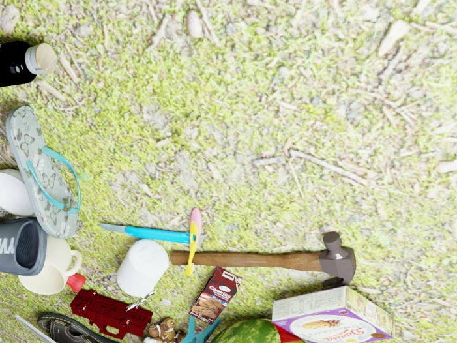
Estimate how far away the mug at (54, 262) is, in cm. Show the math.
Endpoints: (65, 240), (29, 290)
Physical size: about 12.3 cm
Size in the image = sqrt((65 - 29)^2 + (290 - 240)^2) = 62 px
Focal length: about 600 px
Depth = focal length * physical size / size in the image = 600 * 12.3 / 62 = 119.0 cm
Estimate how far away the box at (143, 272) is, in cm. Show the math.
Endpoints: (157, 242), (127, 294)
Physical size: about 11.3 cm
Size in the image = sqrt((157 - 127)^2 + (294 - 242)^2) = 60 px
Depth = focal length * physical size / size in the image = 600 * 11.3 / 60 = 113.0 cm
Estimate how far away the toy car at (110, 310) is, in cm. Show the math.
Endpoints: (71, 301), (145, 329)
Physical size: about 16.9 cm
Size in the image = sqrt((145 - 71)^2 + (329 - 301)^2) = 79 px
Depth = focal length * physical size / size in the image = 600 * 16.9 / 79 = 128.4 cm
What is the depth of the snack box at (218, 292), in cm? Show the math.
Endpoints: (230, 272), (201, 320)
Physical size: about 10.6 cm
Size in the image = sqrt((230 - 201)^2 + (320 - 272)^2) = 56 px
Depth = focal length * physical size / size in the image = 600 * 10.6 / 56 = 113.6 cm
